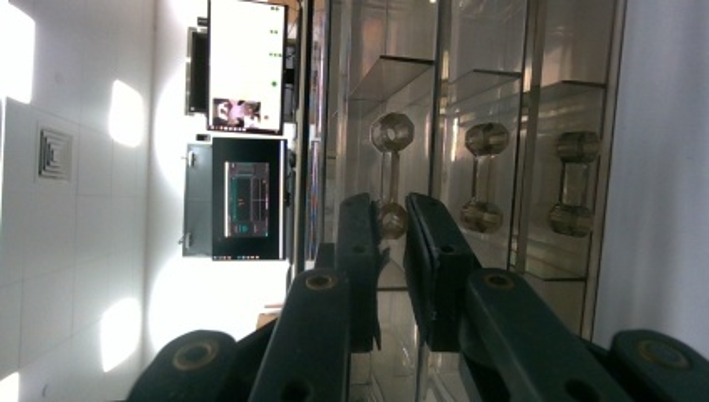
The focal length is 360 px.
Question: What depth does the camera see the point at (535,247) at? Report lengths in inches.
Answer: around 5.2 inches

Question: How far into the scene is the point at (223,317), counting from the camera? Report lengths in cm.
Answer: around 351.0 centimetres

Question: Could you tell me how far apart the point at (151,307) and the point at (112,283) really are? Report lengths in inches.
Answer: around 25.1 inches

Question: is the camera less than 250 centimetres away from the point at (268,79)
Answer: yes

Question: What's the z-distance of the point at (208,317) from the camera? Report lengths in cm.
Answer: around 349.4 centimetres

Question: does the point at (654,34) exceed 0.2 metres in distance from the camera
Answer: no

